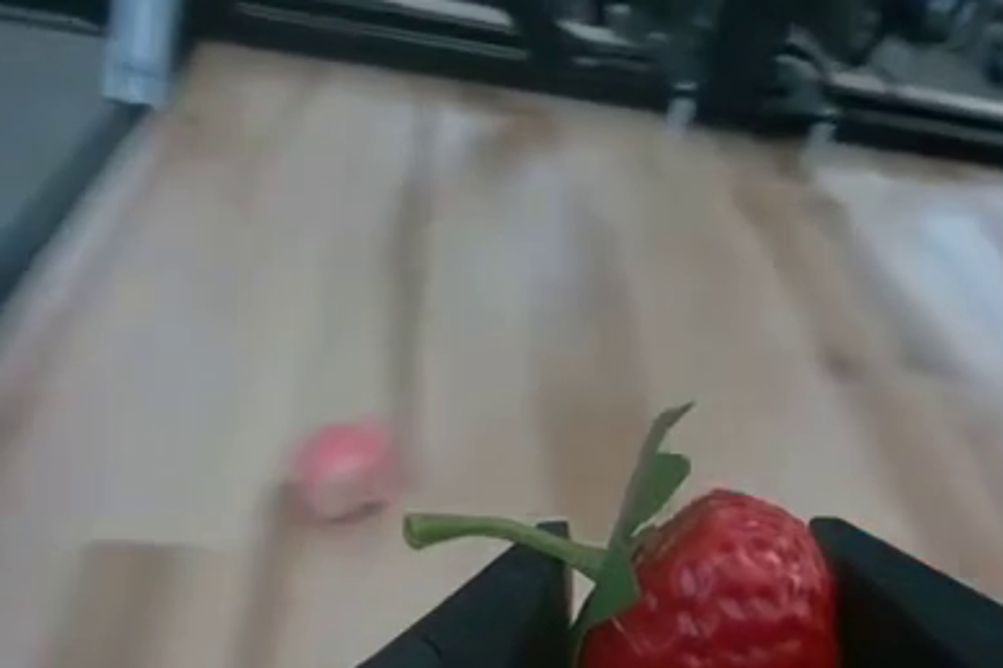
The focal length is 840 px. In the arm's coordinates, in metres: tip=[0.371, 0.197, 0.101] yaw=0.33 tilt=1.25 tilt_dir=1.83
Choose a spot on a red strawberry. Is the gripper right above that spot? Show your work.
Red strawberry: pixel (715, 648)
Where the gripper would land: (694, 551)
Gap right in the image ≈ -0.002 m
Gap up in the image ≈ -0.022 m
Image right, in the arm's axes = (cos(yaw), sin(yaw)) = (cos(0.33), sin(0.33)) = (0.946, 0.324)
Image up, in the arm's axes = (-sin(yaw), cos(yaw)) = (-0.324, 0.946)
Move = gap right * image right + gap up * image up = -0.002 * (0.946, 0.324) + (-0.022) * (-0.324, 0.946) = (0.005, -0.021) m
Goal = tip + move = (0.371, 0.197) + (0.005, -0.021) = (0.376, 0.176) m
Distance to move = sqrt(0.005^2 + (-0.021)^2) = 0.022 m
Lined up (within 0.02 m)? 0.022 >= 0.02, so no
